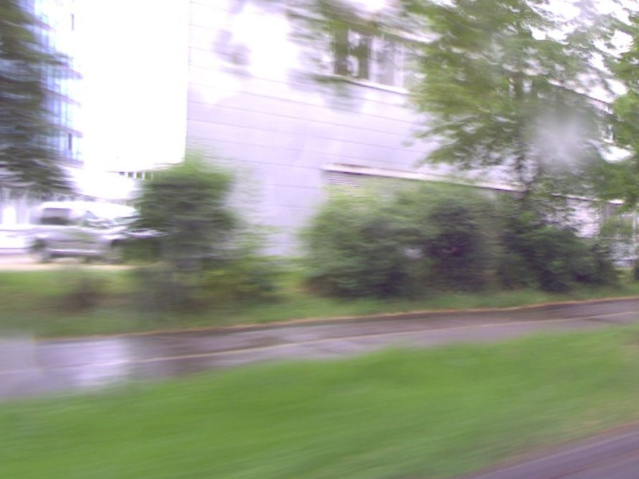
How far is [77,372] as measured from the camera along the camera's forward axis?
873cm

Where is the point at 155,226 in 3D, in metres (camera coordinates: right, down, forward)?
(-2.64, -0.20, 12.49)

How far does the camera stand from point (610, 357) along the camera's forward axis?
25.1ft

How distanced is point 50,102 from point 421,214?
7.22m

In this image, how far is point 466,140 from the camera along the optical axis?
64.8 feet

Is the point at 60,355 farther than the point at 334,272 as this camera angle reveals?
No

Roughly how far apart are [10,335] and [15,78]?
4.41 metres

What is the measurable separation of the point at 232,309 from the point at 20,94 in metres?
4.66

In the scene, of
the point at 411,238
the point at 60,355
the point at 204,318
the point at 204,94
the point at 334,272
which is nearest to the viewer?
the point at 60,355

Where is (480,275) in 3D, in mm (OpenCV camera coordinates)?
(3795, 822, 16531)

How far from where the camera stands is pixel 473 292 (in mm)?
15615

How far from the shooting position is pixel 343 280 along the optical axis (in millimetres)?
14469

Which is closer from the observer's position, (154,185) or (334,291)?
(154,185)

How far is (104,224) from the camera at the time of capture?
1294cm

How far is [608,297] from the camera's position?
17.9 m

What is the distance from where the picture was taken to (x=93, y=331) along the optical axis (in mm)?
11219

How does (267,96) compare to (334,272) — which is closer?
(334,272)

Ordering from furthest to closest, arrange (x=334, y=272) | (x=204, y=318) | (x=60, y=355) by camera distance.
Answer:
(x=334, y=272) → (x=204, y=318) → (x=60, y=355)

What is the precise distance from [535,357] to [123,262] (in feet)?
23.9

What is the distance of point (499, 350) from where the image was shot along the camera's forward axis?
336 inches

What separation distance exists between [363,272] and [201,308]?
3.47 m

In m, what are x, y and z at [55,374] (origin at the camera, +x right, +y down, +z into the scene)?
(-2.89, 1.46, 8.62)

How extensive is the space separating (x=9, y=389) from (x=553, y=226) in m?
13.6
